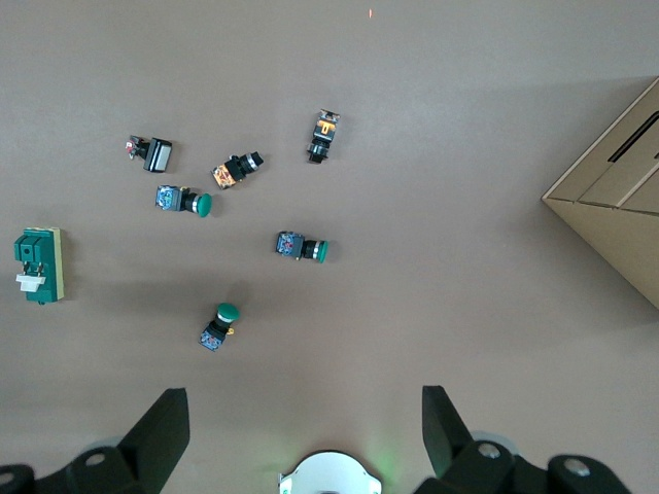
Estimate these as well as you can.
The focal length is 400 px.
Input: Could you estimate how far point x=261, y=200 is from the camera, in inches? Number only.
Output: 25.2
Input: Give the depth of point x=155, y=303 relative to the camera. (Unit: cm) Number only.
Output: 68.0
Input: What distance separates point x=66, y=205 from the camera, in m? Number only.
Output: 0.646
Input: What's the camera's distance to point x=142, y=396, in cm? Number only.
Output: 71.8
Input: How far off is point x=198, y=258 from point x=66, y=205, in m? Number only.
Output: 0.230
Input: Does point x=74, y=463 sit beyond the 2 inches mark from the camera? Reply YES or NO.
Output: YES
